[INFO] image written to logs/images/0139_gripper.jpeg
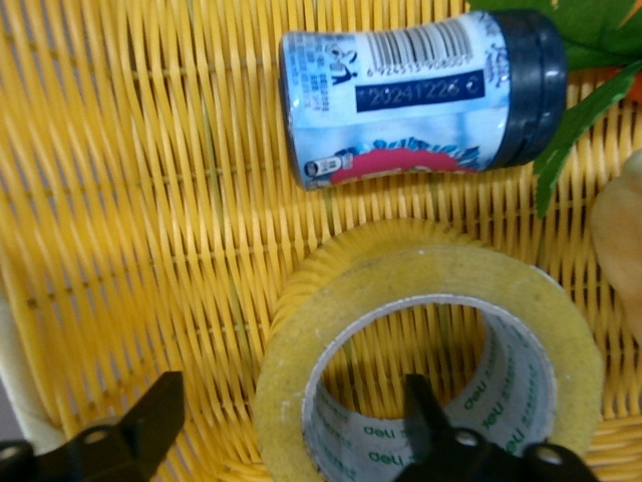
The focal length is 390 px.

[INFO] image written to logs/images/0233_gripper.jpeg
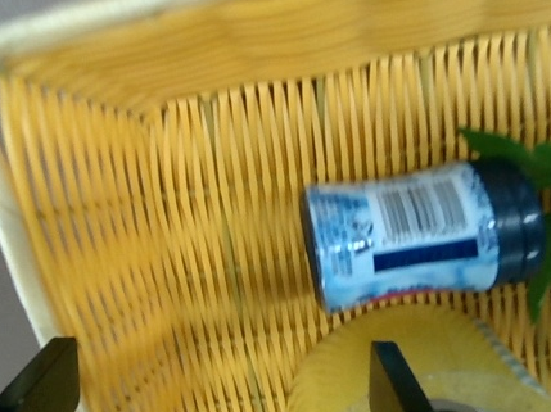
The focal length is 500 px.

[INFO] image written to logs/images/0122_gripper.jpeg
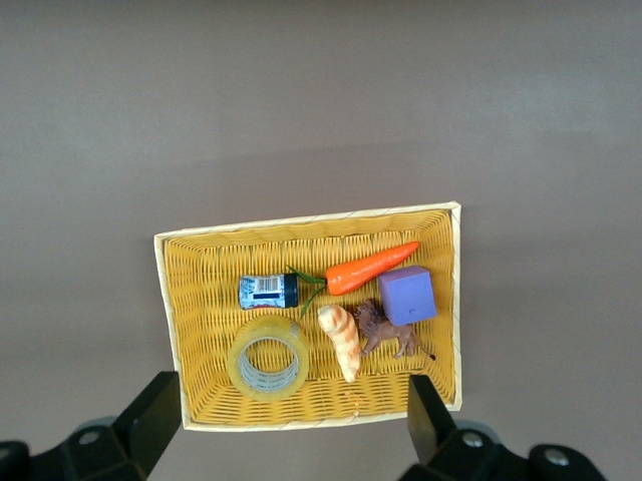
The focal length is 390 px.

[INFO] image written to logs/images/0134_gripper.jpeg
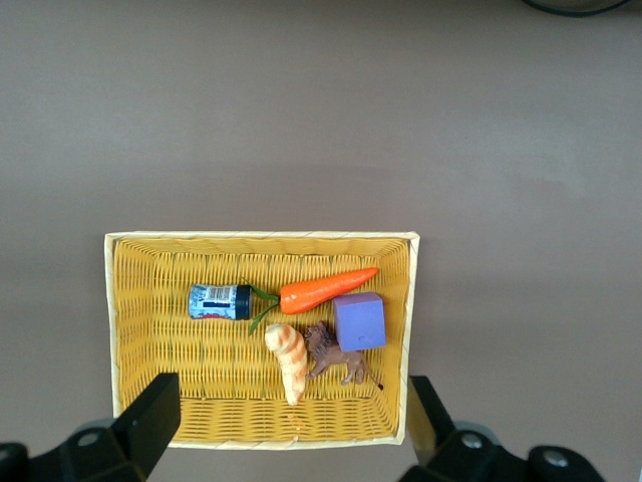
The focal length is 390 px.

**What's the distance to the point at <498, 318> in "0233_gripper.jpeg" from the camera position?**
22.4 centimetres.

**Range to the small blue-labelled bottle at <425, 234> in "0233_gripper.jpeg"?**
16.5 centimetres.

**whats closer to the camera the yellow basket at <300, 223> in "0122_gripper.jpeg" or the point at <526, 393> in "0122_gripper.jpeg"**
The yellow basket at <300, 223> in "0122_gripper.jpeg".

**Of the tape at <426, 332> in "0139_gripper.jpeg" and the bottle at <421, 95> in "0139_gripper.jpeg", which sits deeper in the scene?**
The tape.

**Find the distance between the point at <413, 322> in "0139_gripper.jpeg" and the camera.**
17.2 centimetres.

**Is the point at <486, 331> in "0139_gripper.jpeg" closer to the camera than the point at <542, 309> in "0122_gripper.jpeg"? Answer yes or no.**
Yes.

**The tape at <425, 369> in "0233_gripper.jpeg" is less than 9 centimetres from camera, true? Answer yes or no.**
No.

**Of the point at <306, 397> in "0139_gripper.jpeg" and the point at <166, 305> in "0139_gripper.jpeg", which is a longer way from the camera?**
The point at <166, 305> in "0139_gripper.jpeg".

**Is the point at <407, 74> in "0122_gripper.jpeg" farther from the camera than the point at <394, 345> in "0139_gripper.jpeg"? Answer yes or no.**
Yes.

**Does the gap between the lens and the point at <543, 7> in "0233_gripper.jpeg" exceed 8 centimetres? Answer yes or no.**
Yes.

